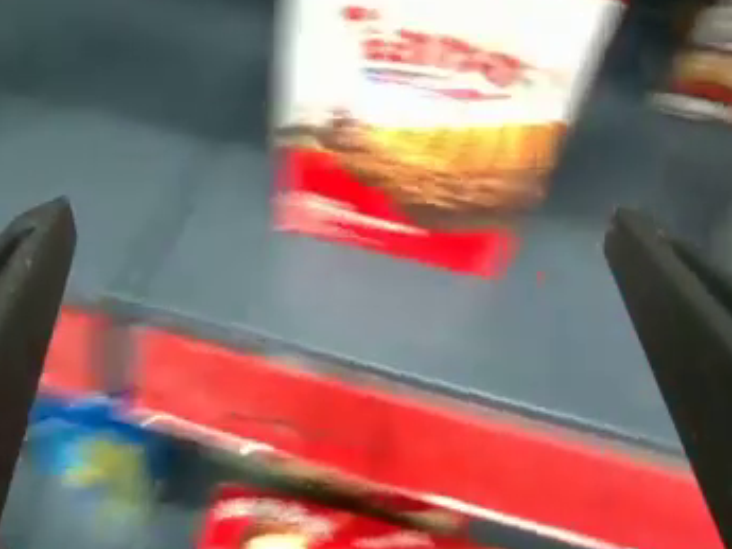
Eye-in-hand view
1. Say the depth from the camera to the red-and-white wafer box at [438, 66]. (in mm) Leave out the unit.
248
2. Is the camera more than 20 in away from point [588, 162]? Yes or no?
No
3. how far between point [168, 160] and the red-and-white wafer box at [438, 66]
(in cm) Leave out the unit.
16.2
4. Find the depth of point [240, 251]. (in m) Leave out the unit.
0.311
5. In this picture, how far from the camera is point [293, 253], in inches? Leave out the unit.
12.3
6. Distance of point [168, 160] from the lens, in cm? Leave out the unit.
34.8
